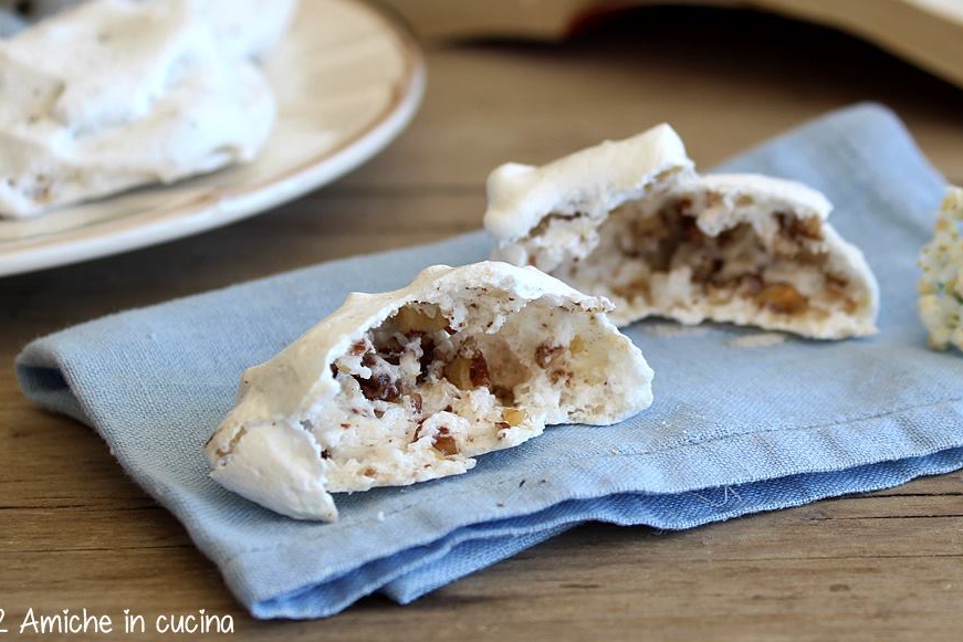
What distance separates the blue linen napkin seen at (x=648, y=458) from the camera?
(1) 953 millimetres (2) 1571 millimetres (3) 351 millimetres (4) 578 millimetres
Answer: 3
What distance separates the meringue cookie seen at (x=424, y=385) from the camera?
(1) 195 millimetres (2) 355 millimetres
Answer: 2
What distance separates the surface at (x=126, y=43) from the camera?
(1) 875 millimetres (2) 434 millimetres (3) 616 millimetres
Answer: 2
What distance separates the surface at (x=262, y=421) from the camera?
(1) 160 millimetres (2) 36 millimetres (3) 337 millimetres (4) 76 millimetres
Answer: 3
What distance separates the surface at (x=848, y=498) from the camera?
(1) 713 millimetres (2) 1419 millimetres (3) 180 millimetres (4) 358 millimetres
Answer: 4
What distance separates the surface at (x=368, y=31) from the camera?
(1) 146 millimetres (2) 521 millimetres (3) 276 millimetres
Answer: 2
